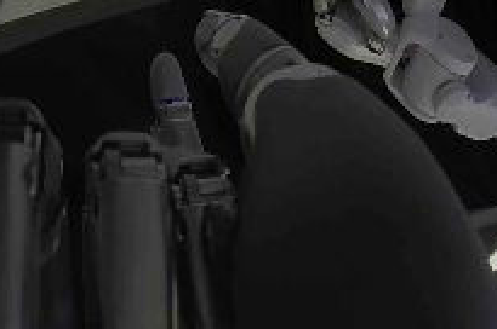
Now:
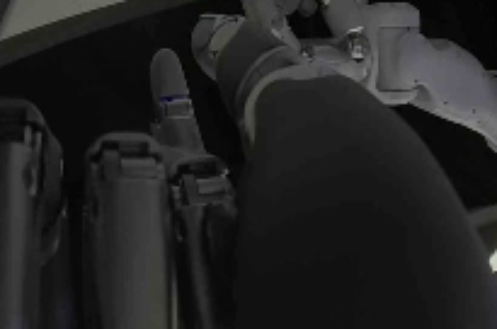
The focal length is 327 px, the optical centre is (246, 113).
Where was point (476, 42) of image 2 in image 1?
[477, 43]
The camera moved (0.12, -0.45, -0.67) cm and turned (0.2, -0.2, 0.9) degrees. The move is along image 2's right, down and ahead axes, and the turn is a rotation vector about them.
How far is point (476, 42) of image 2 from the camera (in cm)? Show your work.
Same point in image 1: (477, 43)
Lens distortion: too large to triangulate
Depth by eye ≈ 112.6 cm
